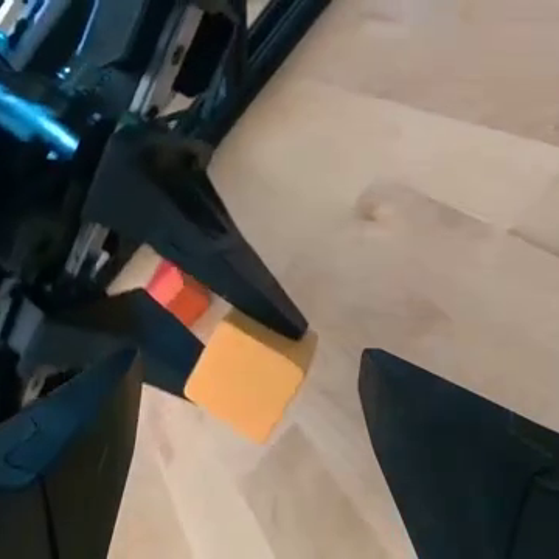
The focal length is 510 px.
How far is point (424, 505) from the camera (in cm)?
8.5
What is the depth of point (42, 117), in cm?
15.9
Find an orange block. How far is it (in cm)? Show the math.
Position in the image: (247, 378)
Endpoints: (207, 342), (295, 393)
Span in the image = sqrt((295 - 207)^2 + (393 - 342)^2) = 102 px
Actual span ≈ 2.9 cm
Distance = focal length * actual span / span in the image = 510 * 2.9 / 102 = 14.5 cm
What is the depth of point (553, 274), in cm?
21.0
